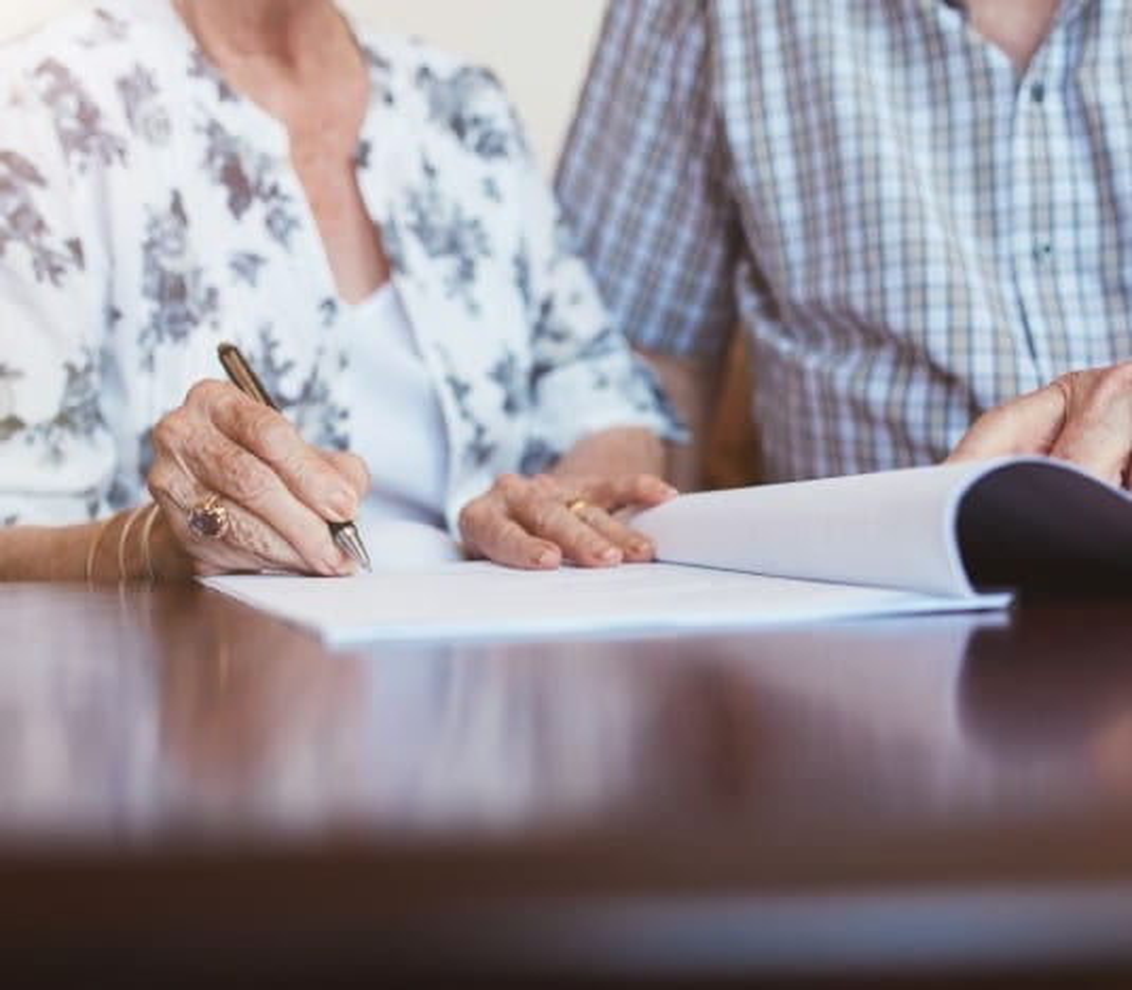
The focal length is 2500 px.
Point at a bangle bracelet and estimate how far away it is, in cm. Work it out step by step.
Position in the image: (123, 540)
Edge pixels: (119, 582), (138, 506)
Apparent size = √((138 − 119)² + (582 − 506)²) = 78 px
Physical size ≈ 3.8 cm
Distance = focal length × physical size ÷ apparent size = 2500 × 3.8 ÷ 78 = 121.8 cm
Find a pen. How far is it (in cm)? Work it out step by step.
Position in the image: (263, 396)
Edge pixels: (223, 343), (369, 570)
Apparent size = √((369 − 223)² + (570 − 343)²) = 270 px
Physical size ≈ 12.8 cm
Distance = focal length × physical size ÷ apparent size = 2500 × 12.8 ÷ 270 = 118.5 cm
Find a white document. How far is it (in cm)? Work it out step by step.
Position in the image: (561, 599)
Edge pixels: (212, 587), (1006, 599)
Apparent size = √((1006 − 212)² + (599 − 587)²) = 794 px
Physical size ≈ 29.3 cm
Distance = focal length × physical size ÷ apparent size = 2500 × 29.3 ÷ 794 = 92.3 cm
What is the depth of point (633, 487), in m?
1.208
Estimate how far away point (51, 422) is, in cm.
130.9
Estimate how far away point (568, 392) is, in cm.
158.7
